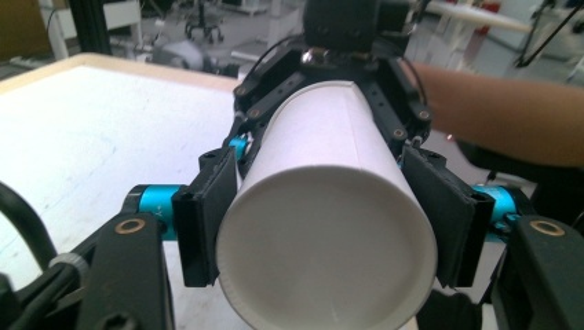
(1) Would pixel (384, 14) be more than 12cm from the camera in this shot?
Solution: yes
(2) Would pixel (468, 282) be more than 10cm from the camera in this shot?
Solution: no
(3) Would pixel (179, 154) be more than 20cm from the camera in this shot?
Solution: yes
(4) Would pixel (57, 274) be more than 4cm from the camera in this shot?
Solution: yes
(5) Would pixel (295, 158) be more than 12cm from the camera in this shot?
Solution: no
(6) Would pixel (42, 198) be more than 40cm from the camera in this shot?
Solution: no
